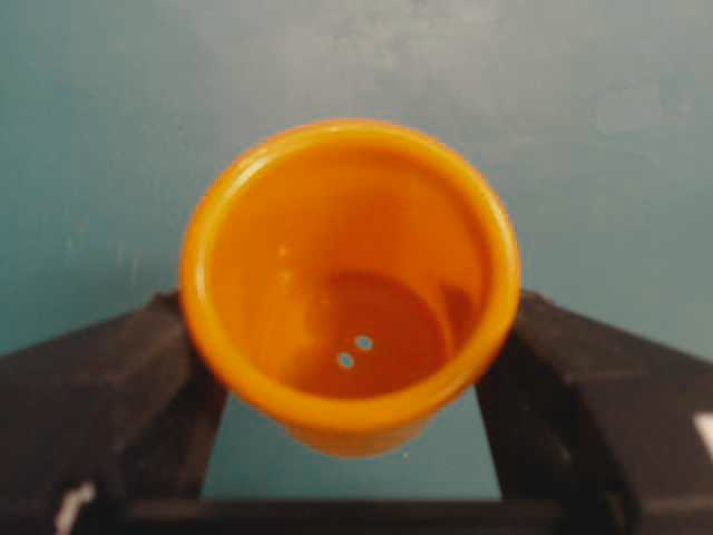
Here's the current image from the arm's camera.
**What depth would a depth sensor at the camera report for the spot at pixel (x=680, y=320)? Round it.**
22 cm

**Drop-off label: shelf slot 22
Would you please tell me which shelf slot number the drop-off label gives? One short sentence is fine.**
The label gives shelf slot 22.

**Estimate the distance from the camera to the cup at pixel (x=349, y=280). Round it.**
16 cm

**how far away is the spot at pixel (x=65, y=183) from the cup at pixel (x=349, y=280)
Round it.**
14 cm

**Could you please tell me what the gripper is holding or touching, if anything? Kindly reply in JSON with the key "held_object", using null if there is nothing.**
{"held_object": "orange cup-like container"}

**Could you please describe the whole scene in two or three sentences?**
An orange, round, open container with two small holes in its bottom is seen from above, between the dark jaws of a gripper. Behind it is a plain blue-green surface with a few faint marks. The picture is slightly blurry, and no other separate objects are plain to see.

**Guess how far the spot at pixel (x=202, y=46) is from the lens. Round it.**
28 cm

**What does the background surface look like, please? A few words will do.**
A plain blue-green surface

